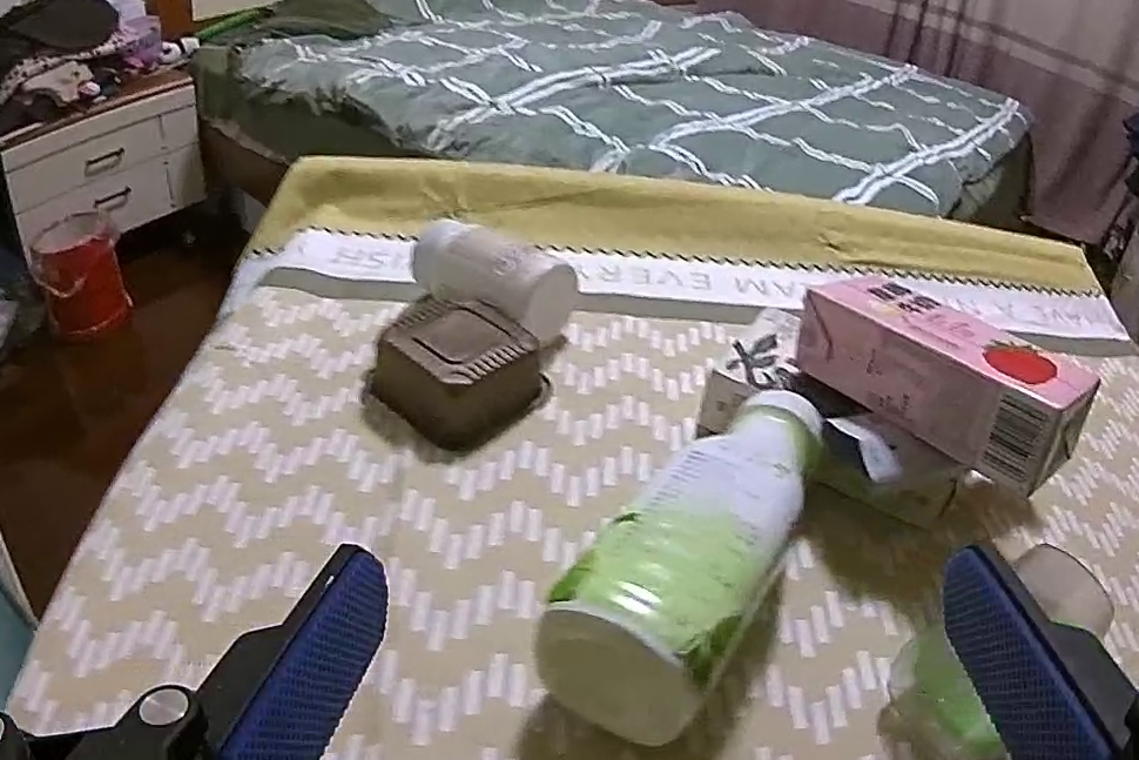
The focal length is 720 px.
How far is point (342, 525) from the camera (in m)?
0.257
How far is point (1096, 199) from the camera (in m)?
2.664
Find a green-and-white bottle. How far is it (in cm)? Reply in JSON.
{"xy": [698, 540], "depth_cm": 20.4}
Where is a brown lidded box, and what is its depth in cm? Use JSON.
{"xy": [457, 367], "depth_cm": 30.1}
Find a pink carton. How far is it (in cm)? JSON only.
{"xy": [943, 375], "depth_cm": 26.2}
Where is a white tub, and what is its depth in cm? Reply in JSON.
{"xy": [491, 274], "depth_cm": 34.7}
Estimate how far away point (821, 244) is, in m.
0.498
